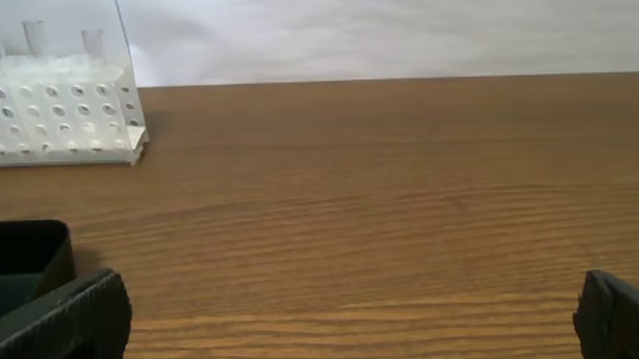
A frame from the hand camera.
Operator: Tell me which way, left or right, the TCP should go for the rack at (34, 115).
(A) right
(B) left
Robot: (B)
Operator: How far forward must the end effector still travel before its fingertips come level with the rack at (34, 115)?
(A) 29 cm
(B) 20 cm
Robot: (A)
